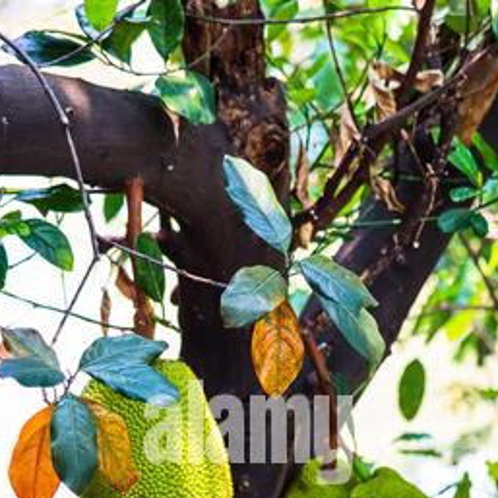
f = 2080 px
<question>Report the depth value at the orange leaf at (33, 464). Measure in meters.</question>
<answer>Close to 2.479 meters.</answer>
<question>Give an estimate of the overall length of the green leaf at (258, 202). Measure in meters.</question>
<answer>It's about 0.139 meters long.</answer>
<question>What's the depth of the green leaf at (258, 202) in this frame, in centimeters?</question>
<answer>Roughly 256.1 centimeters from the viewpoint.</answer>
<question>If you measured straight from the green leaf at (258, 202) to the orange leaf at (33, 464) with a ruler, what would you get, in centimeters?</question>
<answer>Approximately 42.8 centimeters.</answer>
